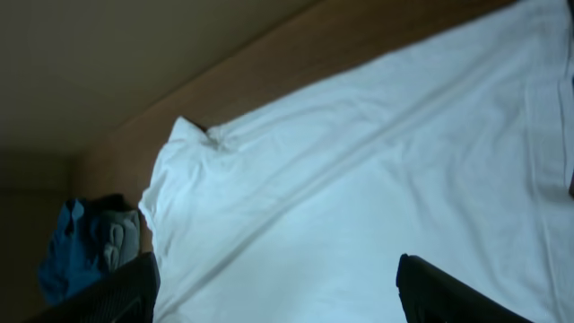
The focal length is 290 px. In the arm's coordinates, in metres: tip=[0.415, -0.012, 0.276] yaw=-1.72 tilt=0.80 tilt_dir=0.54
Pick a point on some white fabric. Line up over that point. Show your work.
White fabric: at (407, 160)
Where the gripper would land: (422, 225)
Offset right in the picture ≈ -0.013 m
Offset up in the picture ≈ 0.077 m
Picture right, in the arm's axes = (cos(yaw), sin(yaw)) = (cos(-1.72), sin(-1.72)) = (-0.149, -0.989)
Picture up, in the arm's axes = (-sin(yaw), cos(yaw)) = (0.989, -0.149)
Move = offset right × picture right + offset up × picture up = -0.013 × (-0.149, -0.989) + 0.077 × (0.989, -0.149) = (0.078, 0.001) m
Target = tip + move = (0.415, -0.012) + (0.078, 0.001) = (0.493, -0.011) m
Length of the move = √(0.078² + 0.001²) = 0.078 m
Lined up before moving (within 0.02 m)? 0.078 ≥ 0.02, so no
